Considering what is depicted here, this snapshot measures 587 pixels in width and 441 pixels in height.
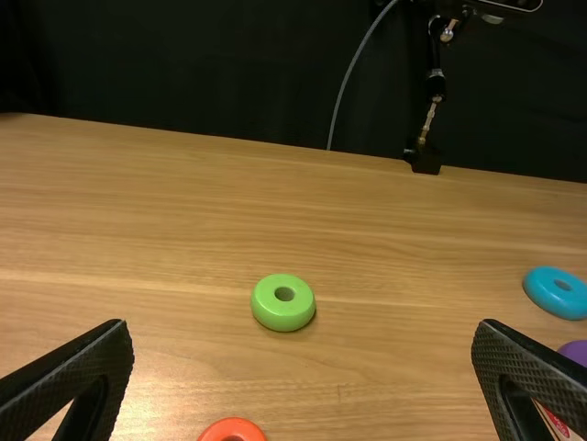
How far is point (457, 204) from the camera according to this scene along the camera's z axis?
51.9 centimetres

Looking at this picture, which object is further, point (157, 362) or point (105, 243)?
point (105, 243)

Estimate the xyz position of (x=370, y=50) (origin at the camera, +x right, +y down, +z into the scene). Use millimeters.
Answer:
(123, -282, 596)

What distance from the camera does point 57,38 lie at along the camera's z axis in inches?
22.04

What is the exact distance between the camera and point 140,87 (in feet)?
1.977

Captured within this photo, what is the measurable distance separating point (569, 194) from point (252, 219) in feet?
1.873

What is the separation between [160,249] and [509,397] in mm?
323

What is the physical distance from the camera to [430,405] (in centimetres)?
24.7

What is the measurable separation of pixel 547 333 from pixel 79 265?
1.386ft

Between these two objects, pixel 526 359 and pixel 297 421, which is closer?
pixel 526 359

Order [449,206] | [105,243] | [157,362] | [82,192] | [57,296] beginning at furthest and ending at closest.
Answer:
[449,206], [82,192], [105,243], [57,296], [157,362]

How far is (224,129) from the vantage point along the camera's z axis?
0.647 m

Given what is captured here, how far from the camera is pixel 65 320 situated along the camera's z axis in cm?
26.1

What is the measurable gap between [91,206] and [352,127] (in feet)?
1.491

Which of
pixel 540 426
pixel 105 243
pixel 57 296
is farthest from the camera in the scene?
pixel 105 243

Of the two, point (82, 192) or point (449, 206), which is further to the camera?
point (449, 206)

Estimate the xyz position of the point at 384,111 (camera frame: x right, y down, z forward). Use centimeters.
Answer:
(16.0, -19.4, 65.0)

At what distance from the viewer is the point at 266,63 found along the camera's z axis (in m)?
0.595

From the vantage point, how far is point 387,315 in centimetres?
31.4

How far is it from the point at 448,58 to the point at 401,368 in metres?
0.566

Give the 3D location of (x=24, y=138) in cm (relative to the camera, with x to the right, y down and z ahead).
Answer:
(-37.6, -11.1, 49.0)

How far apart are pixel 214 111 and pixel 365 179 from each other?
0.963 feet

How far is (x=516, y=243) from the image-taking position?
0.453 metres
